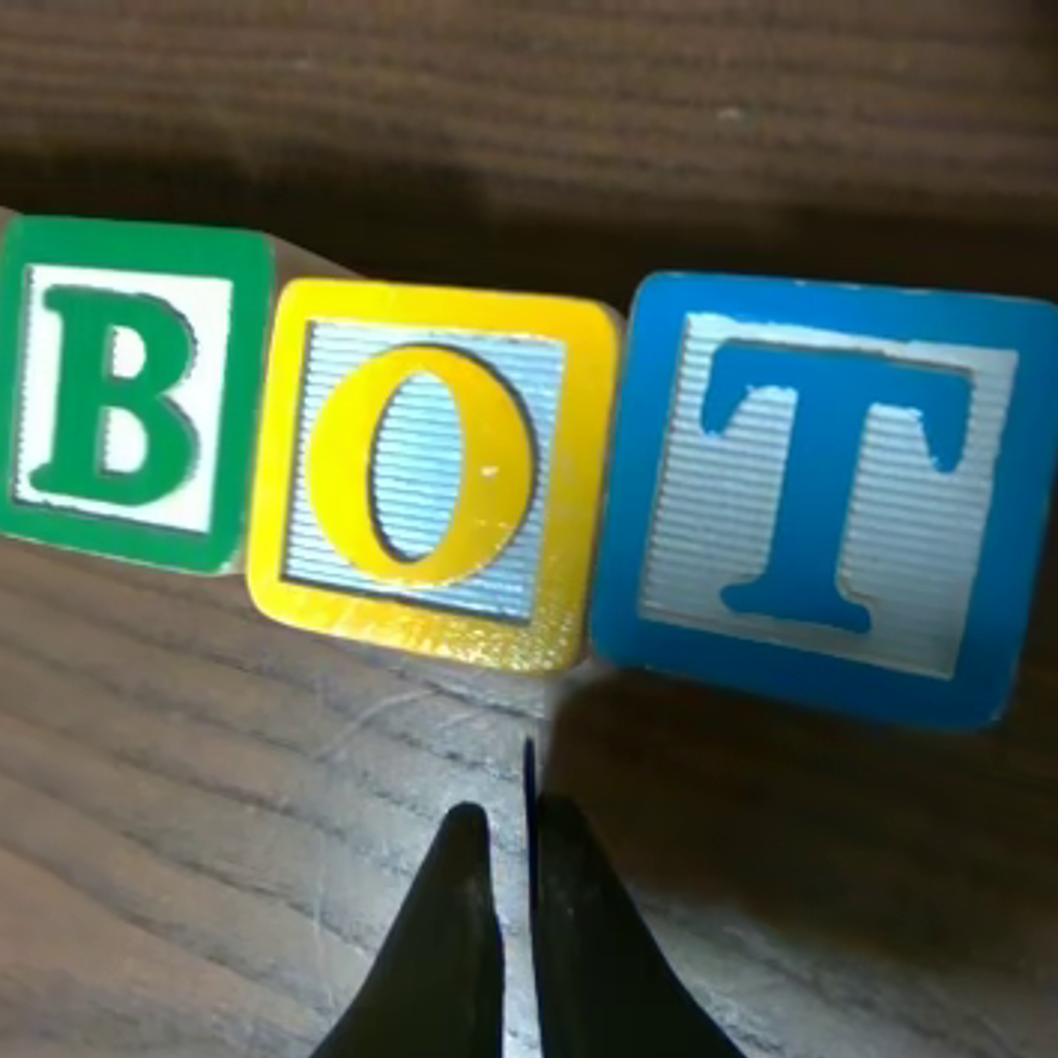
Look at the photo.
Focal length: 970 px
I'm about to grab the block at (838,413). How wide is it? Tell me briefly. Width-wise, the block at (838,413) comes in at 30 mm.
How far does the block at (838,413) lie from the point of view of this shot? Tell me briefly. The distance between the lens and the block at (838,413) is 70 mm.
